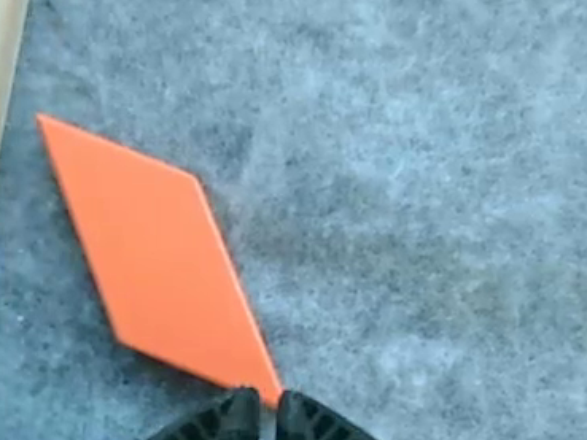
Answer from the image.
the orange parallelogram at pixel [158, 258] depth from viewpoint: 0.135 meters
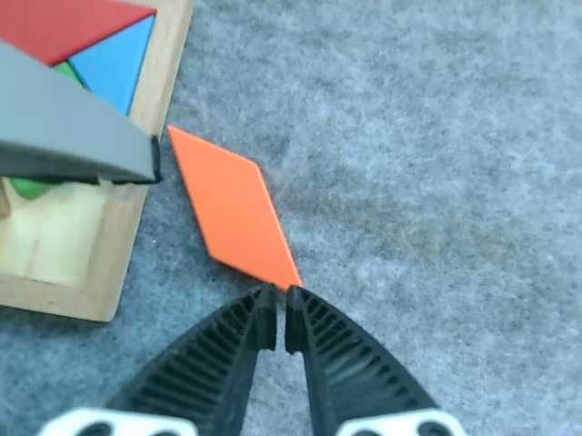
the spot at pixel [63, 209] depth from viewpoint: 0.139 meters
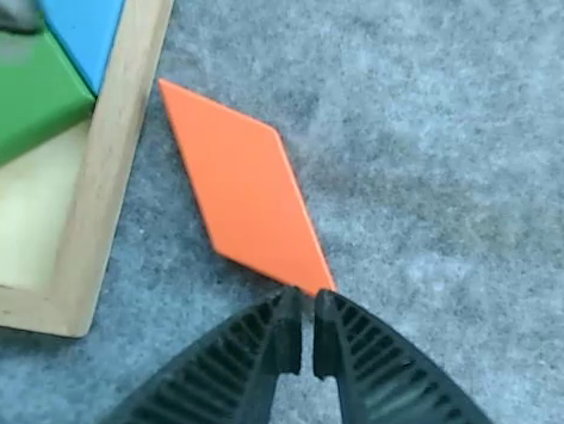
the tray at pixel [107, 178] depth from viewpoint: 0.142 meters
